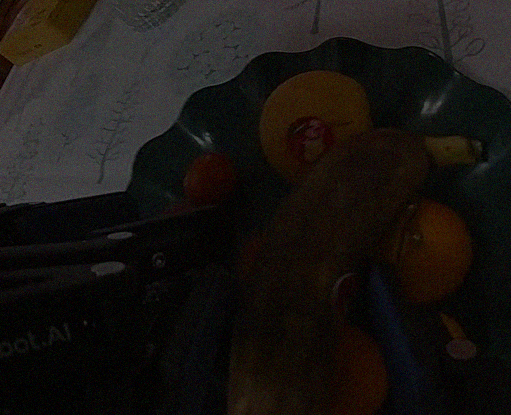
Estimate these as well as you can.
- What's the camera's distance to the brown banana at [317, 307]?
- 0.115 m
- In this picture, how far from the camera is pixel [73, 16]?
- 0.446 m
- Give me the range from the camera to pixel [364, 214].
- 0.125 m
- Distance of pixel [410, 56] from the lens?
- 0.174 m
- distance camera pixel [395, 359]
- 0.088 m
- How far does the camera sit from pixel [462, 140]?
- 0.143 m
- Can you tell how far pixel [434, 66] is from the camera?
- 0.166 m
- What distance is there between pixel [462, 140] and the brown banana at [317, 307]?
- 0.090 m
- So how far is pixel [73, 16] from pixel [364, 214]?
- 0.491 m
